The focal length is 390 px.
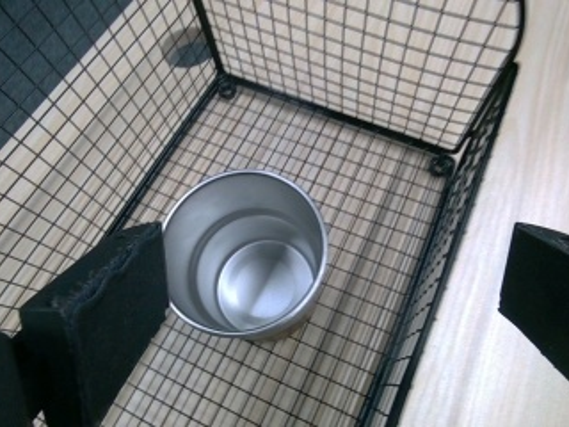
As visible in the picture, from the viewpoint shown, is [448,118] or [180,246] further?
[448,118]

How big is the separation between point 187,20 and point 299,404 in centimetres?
34.6

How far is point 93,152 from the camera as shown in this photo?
31.4 centimetres

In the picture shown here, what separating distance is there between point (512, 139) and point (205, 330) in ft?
0.873

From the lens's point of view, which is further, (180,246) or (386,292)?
(386,292)

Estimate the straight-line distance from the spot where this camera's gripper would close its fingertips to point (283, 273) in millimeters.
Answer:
150

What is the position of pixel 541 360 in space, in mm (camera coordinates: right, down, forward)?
(157, 90, 228)

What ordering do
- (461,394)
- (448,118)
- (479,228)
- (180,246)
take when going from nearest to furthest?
1. (180,246)
2. (461,394)
3. (479,228)
4. (448,118)

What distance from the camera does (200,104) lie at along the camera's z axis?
0.321 metres

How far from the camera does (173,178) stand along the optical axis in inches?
11.74

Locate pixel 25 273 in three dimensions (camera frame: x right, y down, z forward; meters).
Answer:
(-0.183, 0.042, 0.280)

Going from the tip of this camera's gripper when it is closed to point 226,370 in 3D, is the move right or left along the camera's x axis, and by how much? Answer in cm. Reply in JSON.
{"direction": "left", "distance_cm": 5.0}

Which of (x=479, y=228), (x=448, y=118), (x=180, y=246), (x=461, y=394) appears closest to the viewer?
(x=180, y=246)

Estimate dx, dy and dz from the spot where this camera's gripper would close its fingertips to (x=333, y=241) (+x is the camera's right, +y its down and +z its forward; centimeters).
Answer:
(2.0, 1.2, 15.4)

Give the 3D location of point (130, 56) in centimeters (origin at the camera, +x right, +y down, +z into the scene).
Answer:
(-14.1, -14.4, 35.9)

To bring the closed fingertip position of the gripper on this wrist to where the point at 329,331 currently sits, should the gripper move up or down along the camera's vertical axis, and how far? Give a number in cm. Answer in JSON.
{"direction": "down", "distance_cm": 6.8}

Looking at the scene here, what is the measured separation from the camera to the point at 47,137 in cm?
32.5

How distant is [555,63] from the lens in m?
0.313

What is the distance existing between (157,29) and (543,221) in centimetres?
36.8

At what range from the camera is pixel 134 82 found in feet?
1.124

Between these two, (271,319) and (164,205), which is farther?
(164,205)

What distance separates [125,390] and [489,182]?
0.933ft

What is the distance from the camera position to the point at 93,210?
0.966ft

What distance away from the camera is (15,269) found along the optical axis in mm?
283

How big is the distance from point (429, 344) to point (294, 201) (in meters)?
0.130

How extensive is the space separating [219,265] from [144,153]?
4.82 inches

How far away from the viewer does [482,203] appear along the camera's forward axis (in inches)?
10.66
